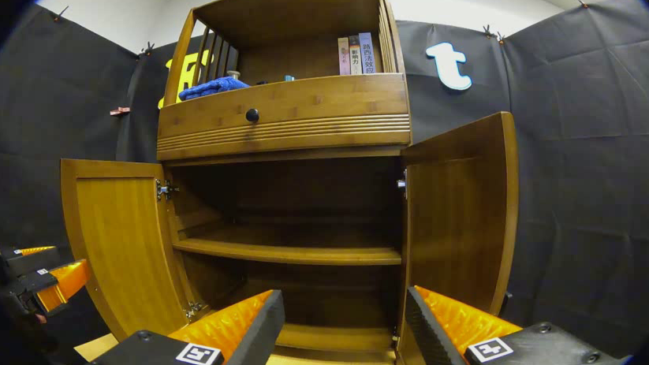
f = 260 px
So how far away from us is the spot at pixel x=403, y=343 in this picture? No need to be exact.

0.40 metres.

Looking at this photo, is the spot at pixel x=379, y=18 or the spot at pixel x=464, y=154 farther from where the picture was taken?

The spot at pixel x=379, y=18.

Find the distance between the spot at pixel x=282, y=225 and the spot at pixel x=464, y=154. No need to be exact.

0.67 metres.

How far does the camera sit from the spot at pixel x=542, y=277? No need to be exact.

0.69 metres.

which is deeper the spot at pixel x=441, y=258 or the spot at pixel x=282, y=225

The spot at pixel x=282, y=225.

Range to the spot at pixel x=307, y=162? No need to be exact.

0.86 metres.

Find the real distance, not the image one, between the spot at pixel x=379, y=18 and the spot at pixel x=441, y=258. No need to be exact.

0.80 metres.

